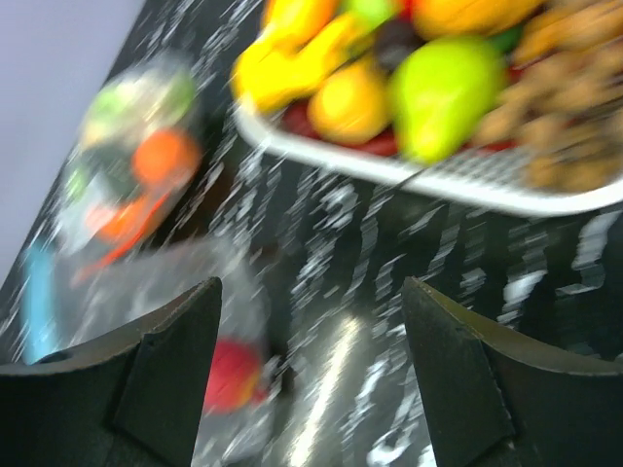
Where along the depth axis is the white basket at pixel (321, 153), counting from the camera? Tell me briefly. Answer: Depth: 0.327 m.
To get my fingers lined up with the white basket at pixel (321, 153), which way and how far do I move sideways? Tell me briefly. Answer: Roughly 0.008 m to the right for the white basket at pixel (321, 153).
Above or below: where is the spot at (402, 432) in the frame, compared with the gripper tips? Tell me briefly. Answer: The spot at (402, 432) appears below the gripper tips in the frame.
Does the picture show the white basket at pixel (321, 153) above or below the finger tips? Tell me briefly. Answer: In the picture, the white basket at pixel (321, 153) is above the finger tips.
